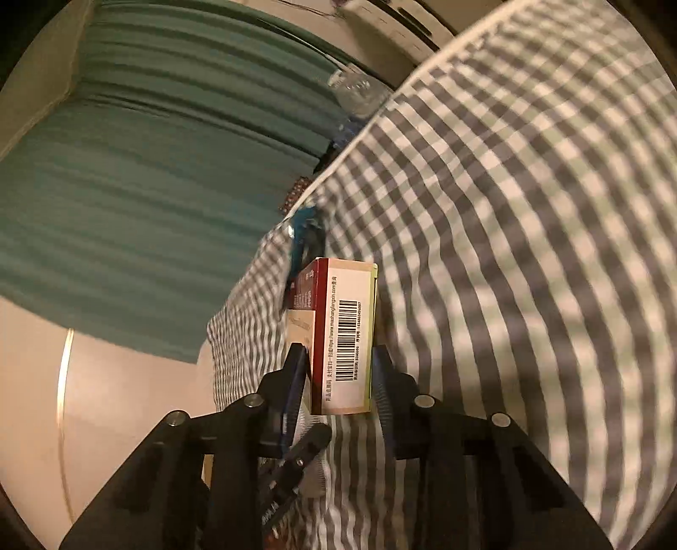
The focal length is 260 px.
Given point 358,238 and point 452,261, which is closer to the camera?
point 452,261

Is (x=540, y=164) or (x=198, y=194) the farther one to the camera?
(x=198, y=194)

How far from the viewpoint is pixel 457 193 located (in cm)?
12.2

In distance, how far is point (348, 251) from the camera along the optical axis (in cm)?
19.8

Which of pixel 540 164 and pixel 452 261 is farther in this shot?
pixel 452 261

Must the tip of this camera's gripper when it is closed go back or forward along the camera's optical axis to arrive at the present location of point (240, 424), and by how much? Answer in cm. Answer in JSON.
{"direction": "back", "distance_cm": 6.4}

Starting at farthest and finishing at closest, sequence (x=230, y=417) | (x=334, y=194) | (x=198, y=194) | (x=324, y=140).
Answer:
(x=324, y=140), (x=198, y=194), (x=334, y=194), (x=230, y=417)

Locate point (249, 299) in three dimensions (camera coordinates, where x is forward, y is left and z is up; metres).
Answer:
(0.345, 0.123, -0.022)

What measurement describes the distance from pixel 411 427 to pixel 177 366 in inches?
39.24

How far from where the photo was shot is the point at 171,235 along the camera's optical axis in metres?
1.035

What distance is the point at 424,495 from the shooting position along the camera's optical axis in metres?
0.044

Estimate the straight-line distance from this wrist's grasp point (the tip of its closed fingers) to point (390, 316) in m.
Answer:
0.043

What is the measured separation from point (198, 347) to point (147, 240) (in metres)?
0.551

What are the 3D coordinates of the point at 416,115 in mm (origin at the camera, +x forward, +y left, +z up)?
(145, -53, 114)

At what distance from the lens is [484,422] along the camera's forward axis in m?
0.067

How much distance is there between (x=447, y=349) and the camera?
116 millimetres

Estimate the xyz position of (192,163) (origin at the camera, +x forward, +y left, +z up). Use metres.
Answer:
(1.304, 0.898, 0.743)

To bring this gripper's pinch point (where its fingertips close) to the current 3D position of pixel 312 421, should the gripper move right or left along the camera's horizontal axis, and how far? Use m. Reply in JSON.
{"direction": "left", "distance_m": 0.022}

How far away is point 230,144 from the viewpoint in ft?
5.085

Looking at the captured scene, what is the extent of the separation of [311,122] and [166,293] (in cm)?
150.7

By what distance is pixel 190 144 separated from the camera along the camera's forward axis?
1.339 metres

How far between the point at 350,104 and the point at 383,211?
1209 mm

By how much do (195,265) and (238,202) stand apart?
0.484m

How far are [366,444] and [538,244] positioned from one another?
0.480 ft

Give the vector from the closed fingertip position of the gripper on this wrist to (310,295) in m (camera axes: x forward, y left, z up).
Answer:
(0.003, 0.015, 0.030)

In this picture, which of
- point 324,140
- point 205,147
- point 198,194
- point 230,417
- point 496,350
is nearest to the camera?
point 230,417

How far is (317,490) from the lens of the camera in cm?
16.4
